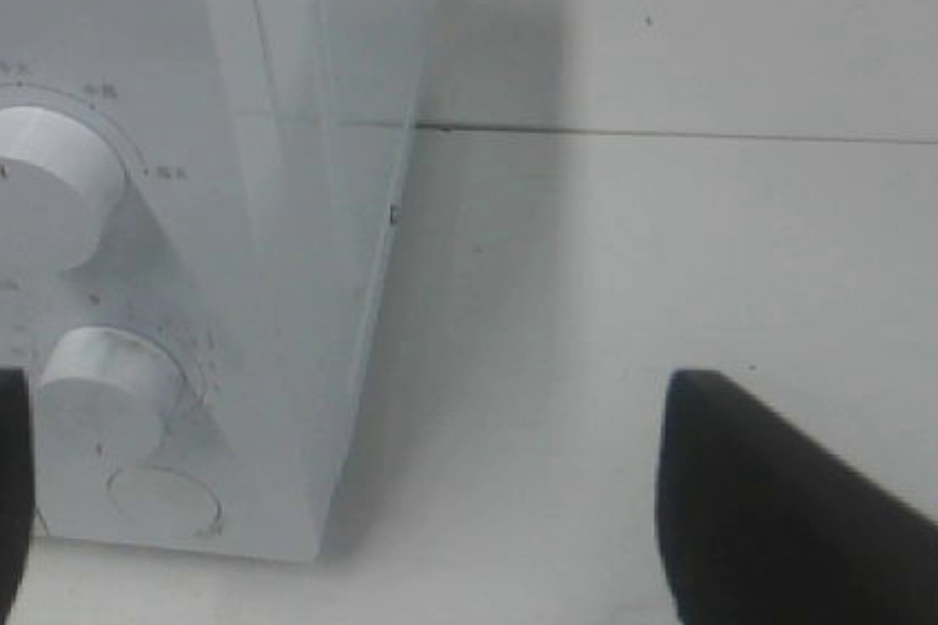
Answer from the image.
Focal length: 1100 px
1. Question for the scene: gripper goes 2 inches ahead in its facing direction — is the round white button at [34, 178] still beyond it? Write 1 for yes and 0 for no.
1
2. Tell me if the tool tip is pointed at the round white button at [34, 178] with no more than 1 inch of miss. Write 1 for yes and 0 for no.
0
